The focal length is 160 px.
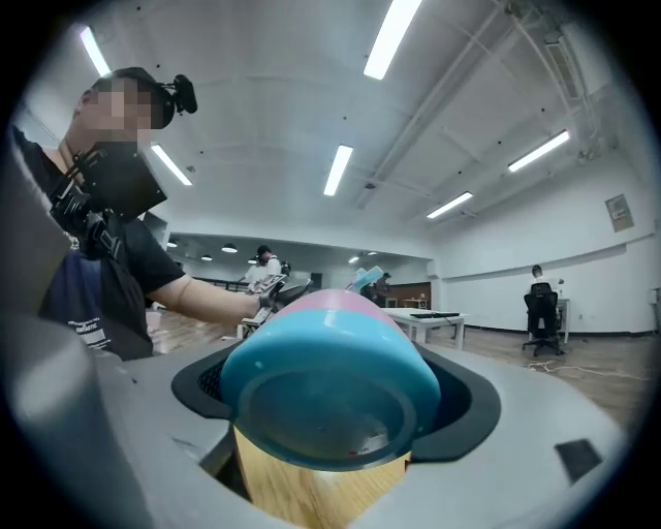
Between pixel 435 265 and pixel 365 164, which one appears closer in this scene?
pixel 365 164

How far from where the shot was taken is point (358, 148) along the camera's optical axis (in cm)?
360.9

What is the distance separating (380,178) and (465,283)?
5.318 metres

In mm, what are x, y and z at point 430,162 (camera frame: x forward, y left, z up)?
(3470, -2860, 2898)

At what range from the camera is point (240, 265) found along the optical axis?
7336mm

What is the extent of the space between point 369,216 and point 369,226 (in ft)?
1.516

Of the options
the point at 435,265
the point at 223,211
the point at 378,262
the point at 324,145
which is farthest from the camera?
the point at 378,262

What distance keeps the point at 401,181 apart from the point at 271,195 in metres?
4.848

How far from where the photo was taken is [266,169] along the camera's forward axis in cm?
449.4

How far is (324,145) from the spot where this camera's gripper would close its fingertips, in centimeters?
480.4

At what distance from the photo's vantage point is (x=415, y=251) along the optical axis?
6.778 m

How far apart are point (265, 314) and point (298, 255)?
24.633 feet

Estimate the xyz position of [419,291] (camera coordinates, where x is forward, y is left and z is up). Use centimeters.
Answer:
(751.4, -482.6, -138.6)

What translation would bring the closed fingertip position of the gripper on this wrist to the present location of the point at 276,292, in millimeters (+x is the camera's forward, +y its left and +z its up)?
(321, 141, -24)

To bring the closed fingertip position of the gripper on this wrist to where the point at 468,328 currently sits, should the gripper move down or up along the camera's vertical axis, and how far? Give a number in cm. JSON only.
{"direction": "down", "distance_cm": 234.3}

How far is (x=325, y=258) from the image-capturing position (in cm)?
797.4

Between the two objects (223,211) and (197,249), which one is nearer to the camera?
(223,211)

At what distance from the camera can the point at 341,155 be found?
2.697 m

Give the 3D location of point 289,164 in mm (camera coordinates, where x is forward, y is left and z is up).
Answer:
(4332, 1213, 3165)

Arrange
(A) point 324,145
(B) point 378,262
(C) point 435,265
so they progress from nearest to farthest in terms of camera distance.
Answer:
(A) point 324,145
(C) point 435,265
(B) point 378,262

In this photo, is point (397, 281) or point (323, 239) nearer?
point (323, 239)

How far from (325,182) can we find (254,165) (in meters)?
2.471

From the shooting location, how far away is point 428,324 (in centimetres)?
130.5

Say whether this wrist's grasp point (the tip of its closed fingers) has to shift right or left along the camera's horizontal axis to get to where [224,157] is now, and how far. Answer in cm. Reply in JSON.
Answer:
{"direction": "left", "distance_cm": 324.9}

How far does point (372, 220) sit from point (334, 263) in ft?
9.571

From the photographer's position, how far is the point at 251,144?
3470mm

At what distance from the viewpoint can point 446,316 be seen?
1354 millimetres
